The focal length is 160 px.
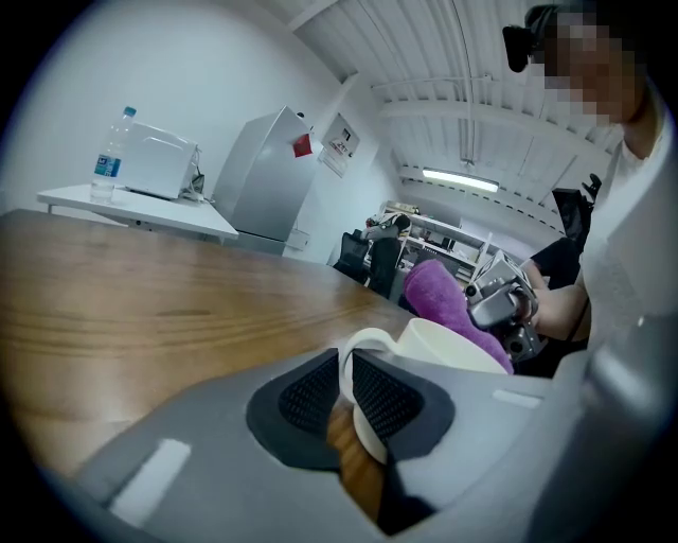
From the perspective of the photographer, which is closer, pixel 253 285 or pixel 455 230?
pixel 253 285

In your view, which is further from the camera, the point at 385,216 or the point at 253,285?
the point at 385,216

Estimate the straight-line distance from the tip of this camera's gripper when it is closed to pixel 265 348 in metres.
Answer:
0.10

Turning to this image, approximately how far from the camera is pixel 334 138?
1512 millimetres

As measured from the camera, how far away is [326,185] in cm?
176.2

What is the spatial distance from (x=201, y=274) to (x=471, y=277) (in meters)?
2.97

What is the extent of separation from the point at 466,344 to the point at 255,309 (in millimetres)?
243

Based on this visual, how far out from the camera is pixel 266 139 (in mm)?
757

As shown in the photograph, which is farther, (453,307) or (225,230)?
(225,230)

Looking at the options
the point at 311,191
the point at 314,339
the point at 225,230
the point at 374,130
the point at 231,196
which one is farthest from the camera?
the point at 374,130

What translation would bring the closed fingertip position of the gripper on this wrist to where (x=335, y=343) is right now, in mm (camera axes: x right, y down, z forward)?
(-18, 46, 96)

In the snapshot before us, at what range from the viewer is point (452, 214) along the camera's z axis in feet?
9.65

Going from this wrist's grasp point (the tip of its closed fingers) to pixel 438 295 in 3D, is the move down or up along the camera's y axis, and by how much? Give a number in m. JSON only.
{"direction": "up", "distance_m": 0.028}

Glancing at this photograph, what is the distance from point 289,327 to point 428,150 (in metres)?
3.37

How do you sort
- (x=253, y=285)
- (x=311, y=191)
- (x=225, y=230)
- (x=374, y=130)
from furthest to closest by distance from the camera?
(x=374, y=130) → (x=311, y=191) → (x=225, y=230) → (x=253, y=285)

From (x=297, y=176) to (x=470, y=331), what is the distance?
4.257 feet

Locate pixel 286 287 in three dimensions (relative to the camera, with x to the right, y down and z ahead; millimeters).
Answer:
(-111, 36, 307)

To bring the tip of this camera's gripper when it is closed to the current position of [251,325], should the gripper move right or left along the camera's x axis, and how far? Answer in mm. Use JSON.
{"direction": "left", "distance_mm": 113}

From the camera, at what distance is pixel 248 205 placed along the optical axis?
892 mm

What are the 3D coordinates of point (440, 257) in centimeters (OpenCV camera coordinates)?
(143.8, -18.8, 213.6)

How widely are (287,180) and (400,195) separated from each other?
10.838 ft

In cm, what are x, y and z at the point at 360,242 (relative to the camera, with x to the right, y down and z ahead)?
(29.4, -44.5, 253.4)

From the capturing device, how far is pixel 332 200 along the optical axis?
1.93m

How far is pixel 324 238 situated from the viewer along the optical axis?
2132 mm

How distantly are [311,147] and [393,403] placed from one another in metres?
1.42

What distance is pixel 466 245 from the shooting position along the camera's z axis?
2655 mm

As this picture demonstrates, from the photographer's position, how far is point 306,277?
0.43 m
